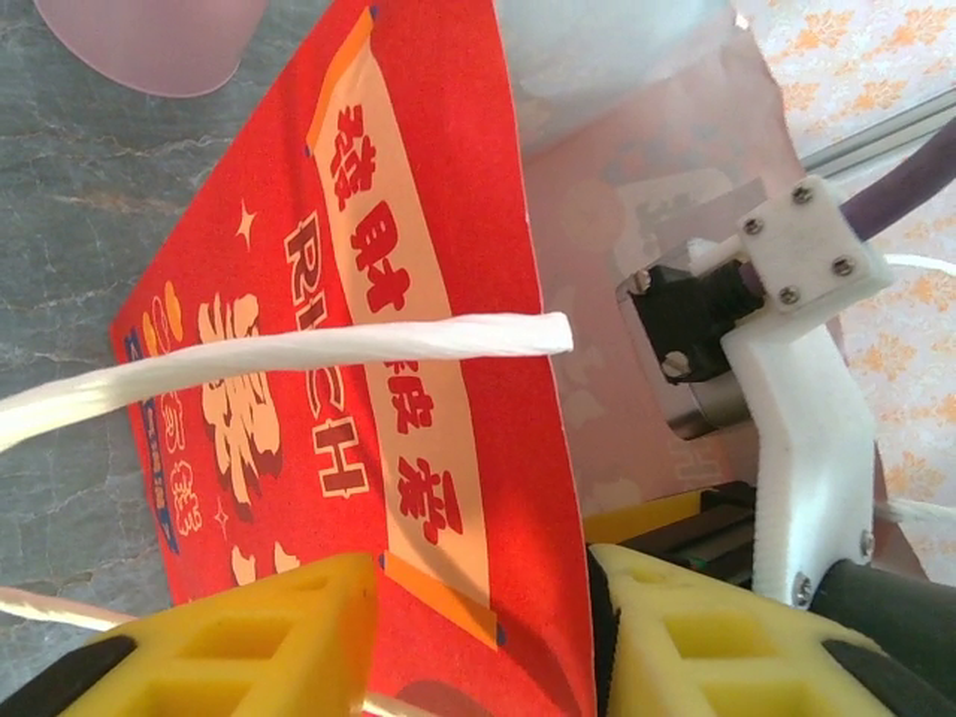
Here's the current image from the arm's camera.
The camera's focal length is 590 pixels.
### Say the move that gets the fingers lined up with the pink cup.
left by 15.8 cm, up by 8.6 cm

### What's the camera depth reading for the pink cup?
29.4 cm

